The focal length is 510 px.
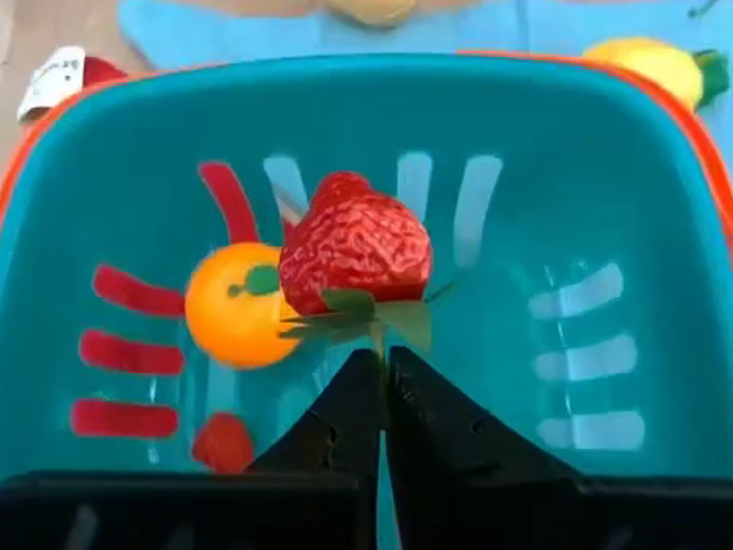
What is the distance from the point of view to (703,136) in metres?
0.162

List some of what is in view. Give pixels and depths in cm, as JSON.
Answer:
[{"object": "red strawberry", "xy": [354, 245], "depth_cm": 10.8}, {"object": "orange", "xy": [239, 304], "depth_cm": 19.1}]

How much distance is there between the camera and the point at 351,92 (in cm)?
16.6

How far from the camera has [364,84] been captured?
0.535ft

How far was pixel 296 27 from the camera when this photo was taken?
0.953 ft

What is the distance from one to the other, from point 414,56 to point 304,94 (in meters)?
0.037

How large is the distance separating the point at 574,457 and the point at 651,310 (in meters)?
0.072

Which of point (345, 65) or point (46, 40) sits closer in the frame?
point (345, 65)

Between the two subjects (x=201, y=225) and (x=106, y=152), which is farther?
(x=201, y=225)

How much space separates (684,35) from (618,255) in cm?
16.3

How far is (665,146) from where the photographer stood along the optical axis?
0.156 m

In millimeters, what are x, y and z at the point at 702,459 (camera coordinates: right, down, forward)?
(92, 50, 144)

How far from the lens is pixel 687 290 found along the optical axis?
0.152 meters

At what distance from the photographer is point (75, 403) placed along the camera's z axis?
0.181m

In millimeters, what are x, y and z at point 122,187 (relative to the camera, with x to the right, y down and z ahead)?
(-93, -33, 189)

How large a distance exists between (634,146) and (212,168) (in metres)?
0.147

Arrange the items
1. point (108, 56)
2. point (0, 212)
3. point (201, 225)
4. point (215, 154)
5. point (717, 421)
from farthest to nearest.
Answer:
point (108, 56)
point (201, 225)
point (215, 154)
point (0, 212)
point (717, 421)

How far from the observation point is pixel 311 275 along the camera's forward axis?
0.110 m
